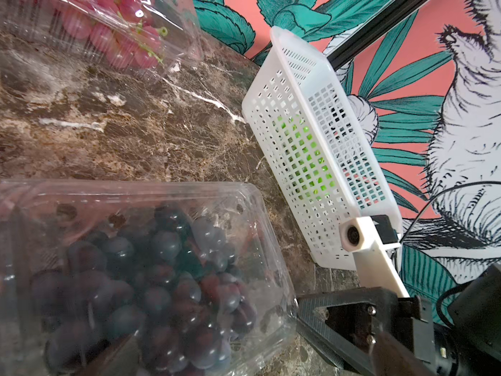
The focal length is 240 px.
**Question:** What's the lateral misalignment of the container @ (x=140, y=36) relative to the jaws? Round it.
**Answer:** 0.09 meters to the left

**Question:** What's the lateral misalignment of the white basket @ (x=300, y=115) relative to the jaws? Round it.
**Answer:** 0.06 meters to the right

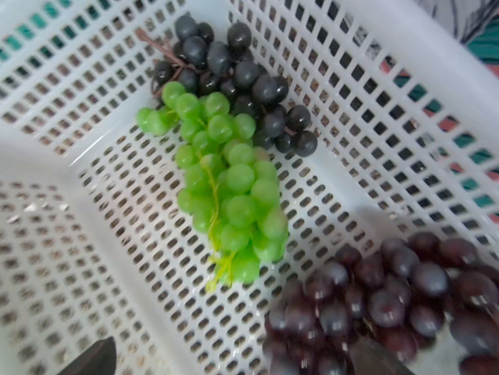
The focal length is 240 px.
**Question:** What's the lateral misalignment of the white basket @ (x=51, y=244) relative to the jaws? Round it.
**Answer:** 0.14 meters to the left

